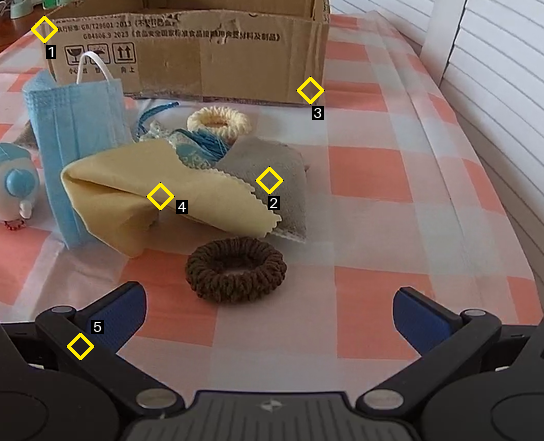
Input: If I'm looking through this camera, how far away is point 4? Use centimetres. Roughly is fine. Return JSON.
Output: {"value_cm": 18}
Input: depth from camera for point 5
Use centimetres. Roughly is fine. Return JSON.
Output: {"value_cm": 7}
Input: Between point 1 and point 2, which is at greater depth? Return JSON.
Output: {"value": "point 1"}
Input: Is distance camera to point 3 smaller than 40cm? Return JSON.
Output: {"value": true}
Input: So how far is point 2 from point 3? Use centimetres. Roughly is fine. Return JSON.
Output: {"value_cm": 12}
